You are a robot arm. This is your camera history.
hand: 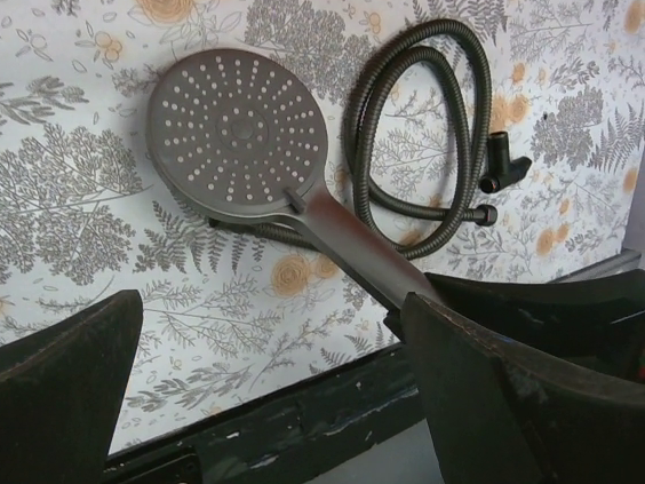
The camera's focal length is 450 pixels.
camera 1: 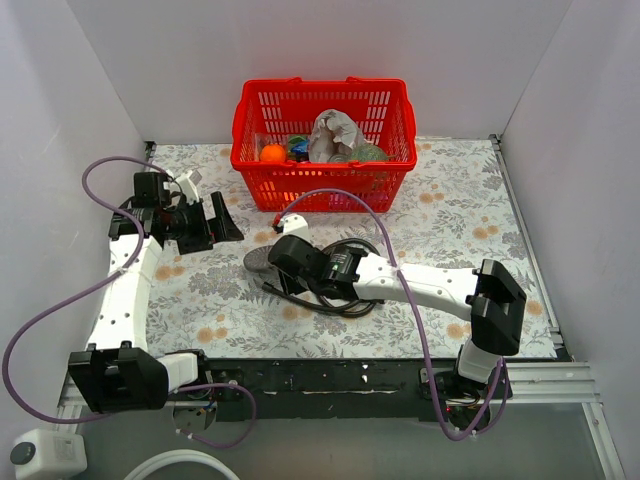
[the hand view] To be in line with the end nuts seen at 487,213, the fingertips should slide 22.3 centimetres right.
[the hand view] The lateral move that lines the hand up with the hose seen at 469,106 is 19.9 centimetres right.
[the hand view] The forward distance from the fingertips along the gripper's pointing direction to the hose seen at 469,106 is 32.4 centimetres.
